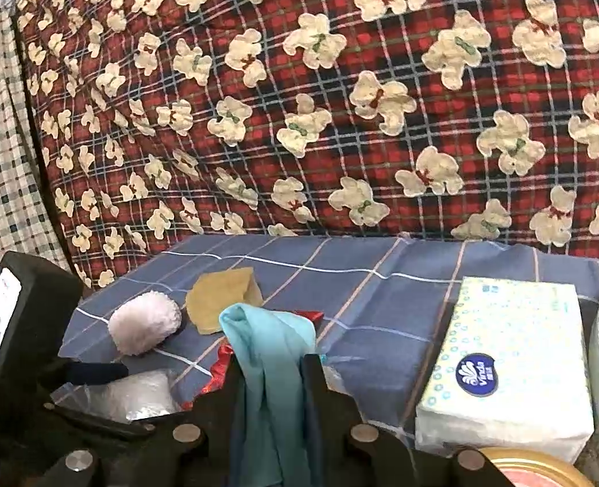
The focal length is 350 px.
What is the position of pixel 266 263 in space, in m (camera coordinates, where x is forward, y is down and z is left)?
(0.447, 0.025, 0.041)

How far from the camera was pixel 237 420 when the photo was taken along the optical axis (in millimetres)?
83

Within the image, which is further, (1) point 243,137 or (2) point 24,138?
(2) point 24,138

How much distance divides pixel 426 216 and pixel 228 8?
1.183 ft

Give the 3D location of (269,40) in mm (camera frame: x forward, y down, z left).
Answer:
(379, -249, 32)

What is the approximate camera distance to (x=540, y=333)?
0.16m

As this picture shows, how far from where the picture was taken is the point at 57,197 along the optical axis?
0.77m

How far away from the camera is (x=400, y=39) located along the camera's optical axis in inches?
12.36

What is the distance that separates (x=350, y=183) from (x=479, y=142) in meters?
0.17

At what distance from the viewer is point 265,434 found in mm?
102

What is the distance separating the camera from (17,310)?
4.63 inches

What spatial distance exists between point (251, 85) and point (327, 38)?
11.9 centimetres

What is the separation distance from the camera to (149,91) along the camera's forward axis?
0.50 metres

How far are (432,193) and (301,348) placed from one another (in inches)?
12.82

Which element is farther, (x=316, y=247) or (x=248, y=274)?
(x=316, y=247)

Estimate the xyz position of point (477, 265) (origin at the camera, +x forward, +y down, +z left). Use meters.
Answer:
(0.345, 0.020, -0.192)

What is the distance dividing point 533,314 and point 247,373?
6.97 inches

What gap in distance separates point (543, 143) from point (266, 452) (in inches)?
14.89

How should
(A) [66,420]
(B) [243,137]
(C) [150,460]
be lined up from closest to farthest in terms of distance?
1. (C) [150,460]
2. (A) [66,420]
3. (B) [243,137]

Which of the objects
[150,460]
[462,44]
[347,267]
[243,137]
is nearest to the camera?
[150,460]

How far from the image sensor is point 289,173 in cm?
45.8

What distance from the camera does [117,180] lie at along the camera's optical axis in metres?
0.69
